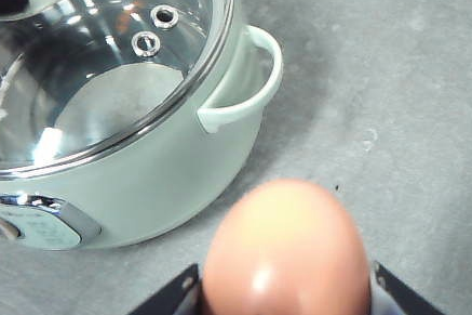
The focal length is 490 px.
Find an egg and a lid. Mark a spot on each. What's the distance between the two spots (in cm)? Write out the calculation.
Egg: pixel (284, 273), depth ≈ 10.4 cm
Lid: pixel (44, 87), depth ≈ 41.4 cm
Difference in the image plane ≈ 22.6 cm
Depth difference = 41.4 - 10.4 = 31.0 cm
Straight-line distance = √(difference in the image plane² + depth difference²) = √(22.6² + 31.0²) = 38.4 cm
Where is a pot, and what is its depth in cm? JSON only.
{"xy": [97, 110], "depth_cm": 41.4}
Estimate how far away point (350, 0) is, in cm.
48.0
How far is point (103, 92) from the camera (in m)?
0.421
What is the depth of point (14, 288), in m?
0.383
